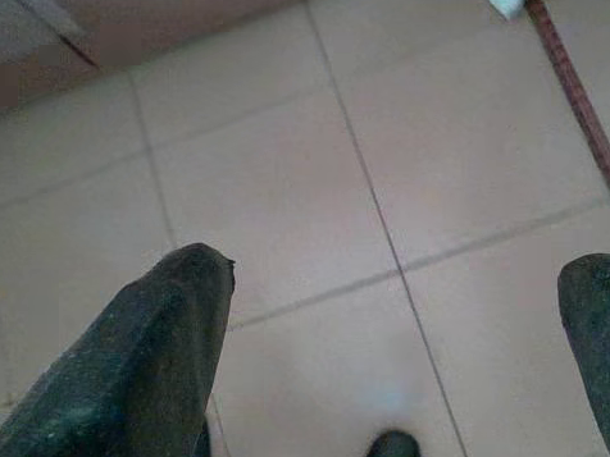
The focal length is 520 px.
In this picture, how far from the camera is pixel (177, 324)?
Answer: 7.3 cm
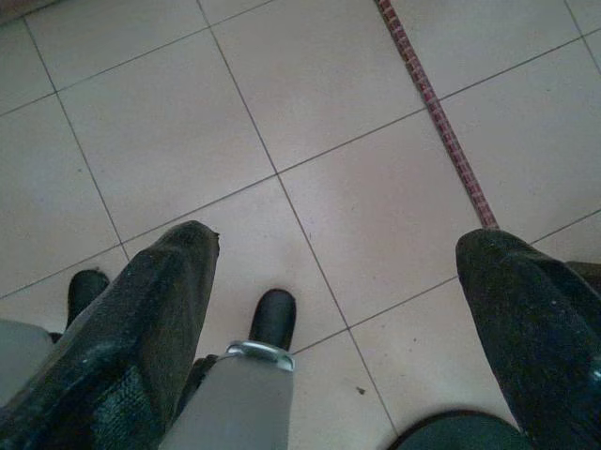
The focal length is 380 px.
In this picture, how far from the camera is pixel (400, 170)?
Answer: 65.8 cm
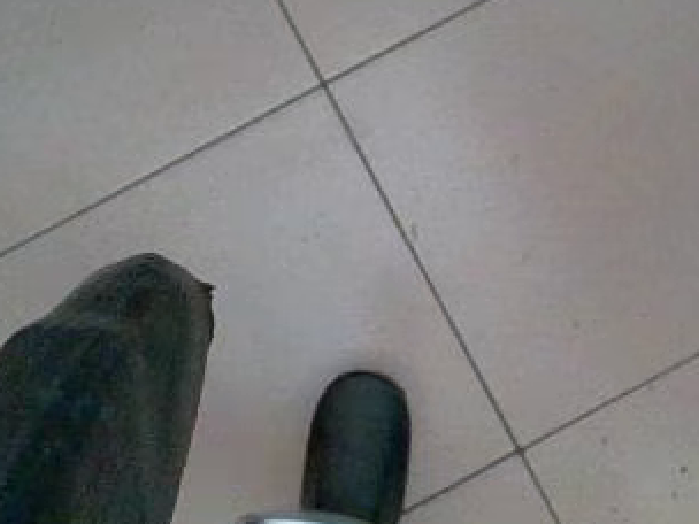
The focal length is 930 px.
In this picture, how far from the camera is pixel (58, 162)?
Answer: 66.0 cm
